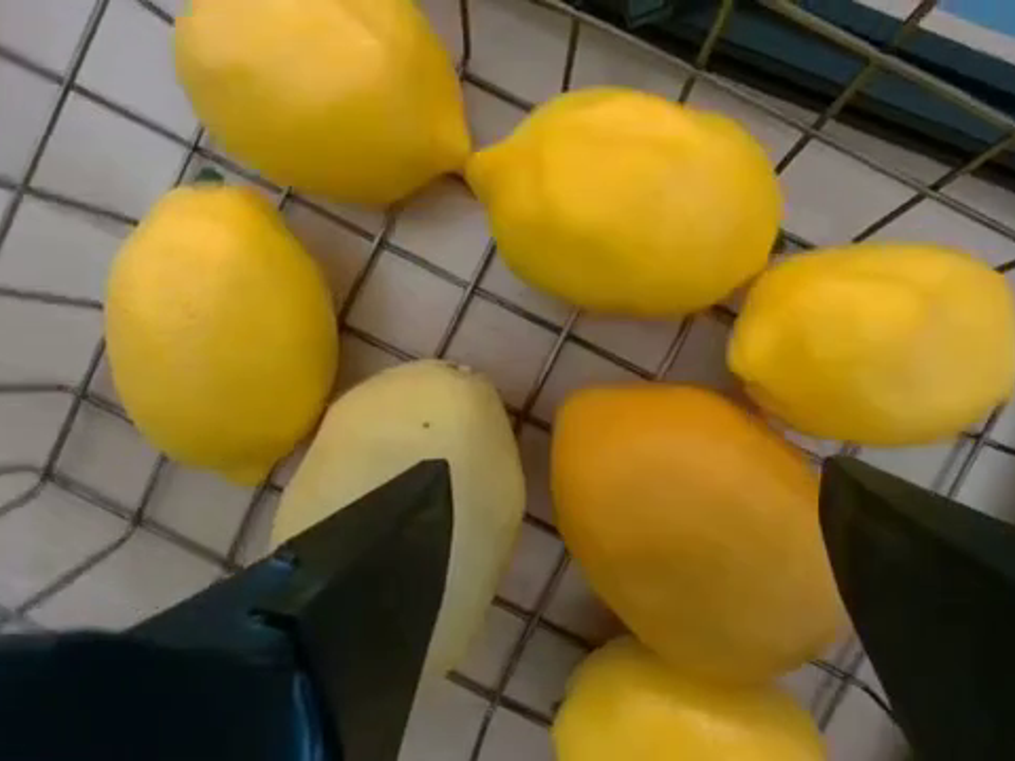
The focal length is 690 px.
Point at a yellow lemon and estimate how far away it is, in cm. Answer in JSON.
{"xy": [876, 328], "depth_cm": 13.8}
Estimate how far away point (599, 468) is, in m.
0.14
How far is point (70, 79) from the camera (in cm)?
18.6
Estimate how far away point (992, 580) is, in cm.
6.8
